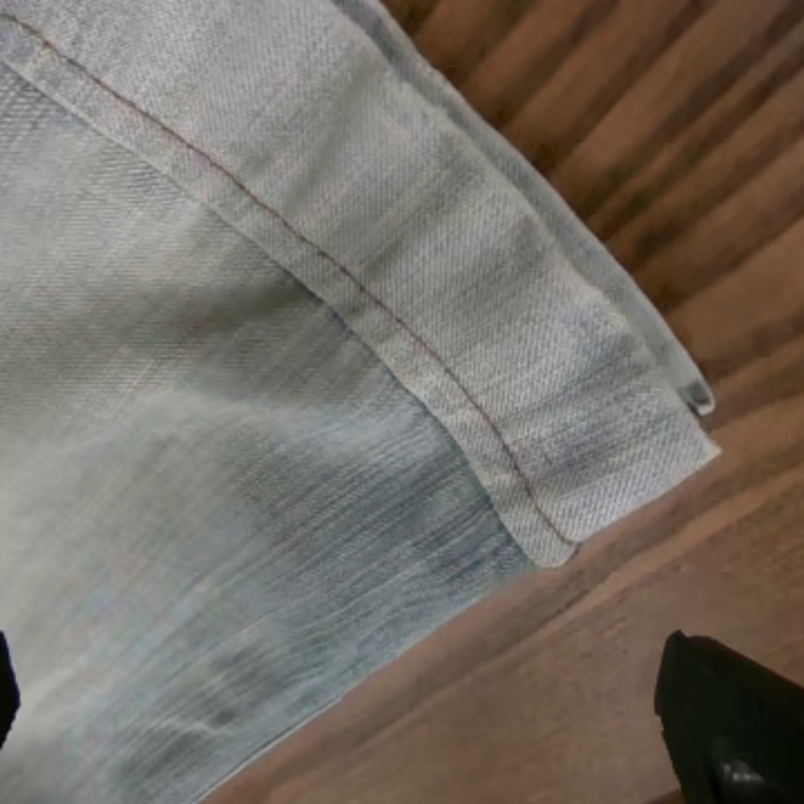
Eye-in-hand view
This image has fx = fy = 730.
[request] The denim on the left side of the tool? Write 1 for yes and 0 for no.
[reply] 1
[request] To point my fingers straight at the denim, up or down in my image? Reply in plain English.
[reply] Shift up, then it points at the denim.
